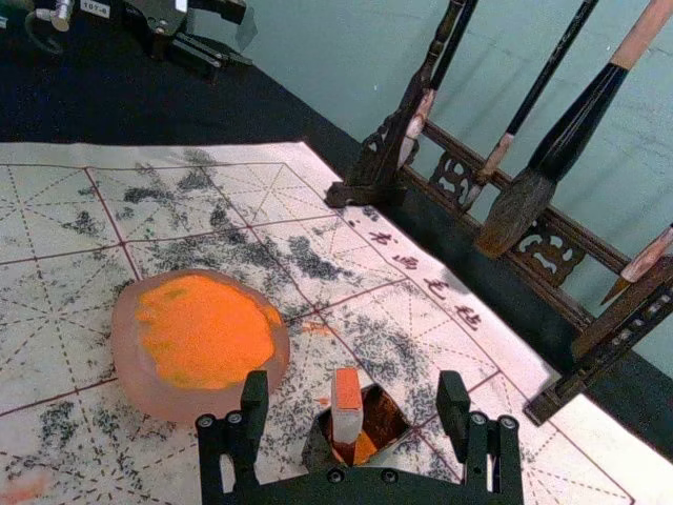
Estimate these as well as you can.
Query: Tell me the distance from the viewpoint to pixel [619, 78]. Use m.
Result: roughly 0.24 meters
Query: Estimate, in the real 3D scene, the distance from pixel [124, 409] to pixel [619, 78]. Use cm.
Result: roughly 32 centimeters
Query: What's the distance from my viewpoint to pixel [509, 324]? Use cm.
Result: roughly 35 centimeters
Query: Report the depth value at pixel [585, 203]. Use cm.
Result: roughly 39 centimeters
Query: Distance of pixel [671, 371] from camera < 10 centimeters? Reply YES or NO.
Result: NO
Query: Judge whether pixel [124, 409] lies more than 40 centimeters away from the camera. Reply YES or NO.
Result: NO
